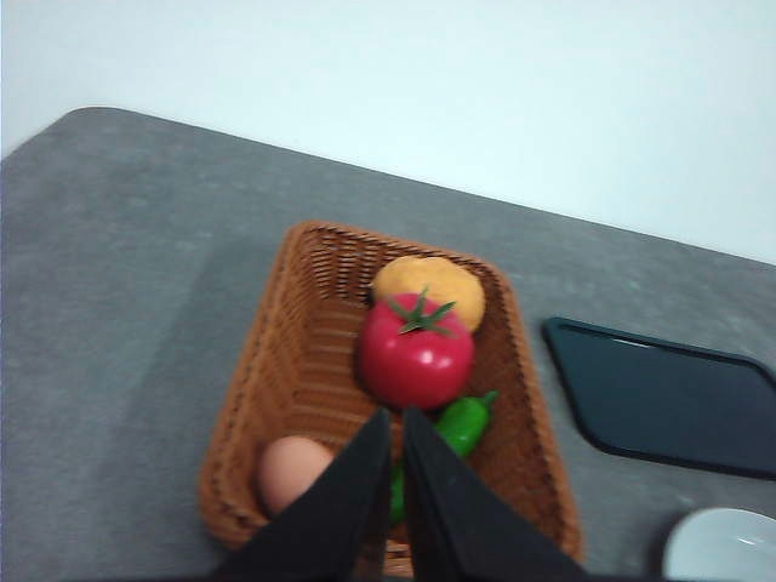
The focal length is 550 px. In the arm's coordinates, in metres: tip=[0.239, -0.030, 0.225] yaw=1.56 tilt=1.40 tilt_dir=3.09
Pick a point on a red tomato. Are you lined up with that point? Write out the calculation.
Red tomato: at (416, 351)
Going straight down, the gripper lands: below the image
Gap right in the image ≈ 0.042 m
Gap up in the image ≈ 0.195 m
Image right, in the arm's axes = (cos(yaw), sin(yaw)) = (cos(1.56), sin(1.56)) = (0.011, 1.000)
Image up, in the arm's axes = (-sin(yaw), cos(yaw)) = (-1.000, 0.011)
Move = gap right × image right + gap up × image up = 0.042 × (0.011, 1.000) + 0.195 × (-1.000, 0.011) = (-0.195, 0.044) m
New position = tip + move = (0.239, -0.030) + (-0.195, 0.044) = (0.044, 0.014) m
Length of the move = √((-0.195)² + 0.044²) = 0.200 m
Lined up (within 0.02 m)? 0.200 ≥ 0.02, so no
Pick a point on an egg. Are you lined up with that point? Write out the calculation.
Egg: at (292, 472)
Going straight down, the gripper lands: below the image
Gap right in the image ≈ -0.019 m
Gap up in the image ≈ 0.110 m
Image right, in the arm's axes = (cos(yaw), sin(yaw)) = (cos(1.56), sin(1.56)) = (0.011, 1.000)
Image up, in the arm's axes = (-sin(yaw), cos(yaw)) = (-1.000, 0.011)
Move = gap right × image right + gap up × image up = -0.019 × (0.011, 1.000) + 0.110 × (-1.000, 0.011) = (-0.110, -0.018) m
New position = tip + move = (0.239, -0.030) + (-0.110, -0.018) = (0.129, -0.048) m
Length of the move = √((-0.110)² + (-0.018)²) = 0.111 m
Lined up (within 0.02 m)? 0.111 ≥ 0.02, so no
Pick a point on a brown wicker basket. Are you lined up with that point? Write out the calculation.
Brown wicker basket: at (302, 351)
Going straight down, the gripper lands: below the image
Gap right in the image ≈ -0.030 m
Gap up in the image ≈ 0.240 m
Image right, in the arm's axes = (cos(yaw), sin(yaw)) = (cos(1.56), sin(1.56)) = (0.011, 1.000)
Image up, in the arm's axes = (-sin(yaw), cos(yaw)) = (-1.000, 0.011)
Move = gap right × image right + gap up × image up = -0.030 × (0.011, 1.000) + 0.240 × (-1.000, 0.011) = (-0.240, -0.027) m
New position = tip + move = (0.239, -0.030) + (-0.240, -0.027) = (-0.001, -0.057) m
Length of the move = √((-0.240)² + (-0.027)²) = 0.242 m
Lined up (within 0.02 m)? 0.242 ≥ 0.02, so no
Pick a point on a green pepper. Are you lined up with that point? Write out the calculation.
Green pepper: at (460, 426)
Going straight down, the gripper lands: below the image
Gap right in the image ≈ 0.080 m
Gap up in the image ≈ 0.171 m
Image right, in the arm's axes = (cos(yaw), sin(yaw)) = (cos(1.56), sin(1.56)) = (0.011, 1.000)
Image up, in the arm's axes = (-sin(yaw), cos(yaw)) = (-1.000, 0.011)
Move = gap right × image right + gap up × image up = 0.080 × (0.011, 1.000) + 0.171 × (-1.000, 0.011) = (-0.170, 0.082) m
New position = tip + move = (0.239, -0.030) + (-0.170, 0.082) = (0.069, 0.052) m
Length of the move = √((-0.170)² + 0.082²) = 0.189 m
Lined up (within 0.02 m)? 0.189 ≥ 0.02, so no
